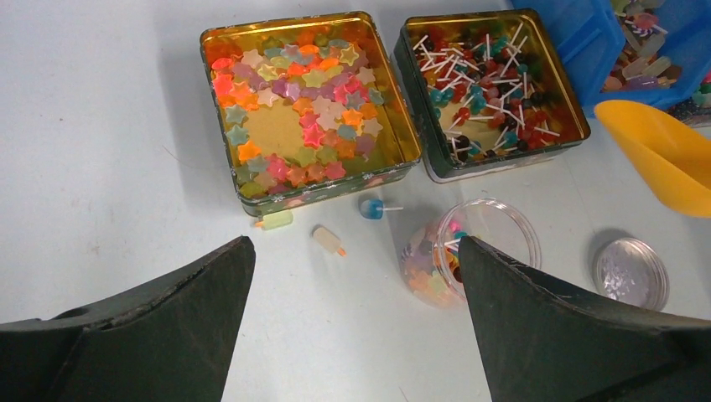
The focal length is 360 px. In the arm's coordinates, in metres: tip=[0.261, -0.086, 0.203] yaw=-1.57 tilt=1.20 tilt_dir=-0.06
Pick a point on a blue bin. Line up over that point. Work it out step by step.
Blue bin: at (581, 24)
Spot straight below the gripper: (317, 285)
Gap right in the image ≈ 0.257 m
Gap up in the image ≈ 0.260 m
Image right, in the arm's axes = (cos(yaw), sin(yaw)) = (cos(-1.57), sin(-1.57)) = (0.001, -1.000)
Image up, in the arm's axes = (-sin(yaw), cos(yaw)) = (1.000, 0.001)
Move = gap right × image right + gap up × image up = 0.257 × (0.001, -1.000) + 0.260 × (1.000, 0.001) = (0.260, -0.257) m
Goal = tip + move = (0.261, -0.086) + (0.260, -0.257) = (0.521, -0.343) m
Length of the move = √(0.260² + (-0.257)²) = 0.366 m
Already lined up (within 0.02 m)? 0.366 ≥ 0.02, so no
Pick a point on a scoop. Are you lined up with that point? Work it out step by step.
Scoop: at (665, 148)
Spot straight below the gripper: (317, 285)
Gap right in the image ≈ 0.255 m
Gap up in the image ≈ 0.095 m
Image right, in the arm's axes = (cos(yaw), sin(yaw)) = (cos(-1.57), sin(-1.57)) = (0.001, -1.000)
Image up, in the arm's axes = (-sin(yaw), cos(yaw)) = (1.000, 0.001)
Move = gap right × image right + gap up × image up = 0.255 × (0.001, -1.000) + 0.095 × (1.000, 0.001) = (0.095, -0.255) m
Goal = tip + move = (0.261, -0.086) + (0.095, -0.255) = (0.356, -0.341) m
Length of the move = √(0.095² + (-0.255)²) = 0.272 m
Lined up (within 0.02 m)? 0.272 ≥ 0.02, so no
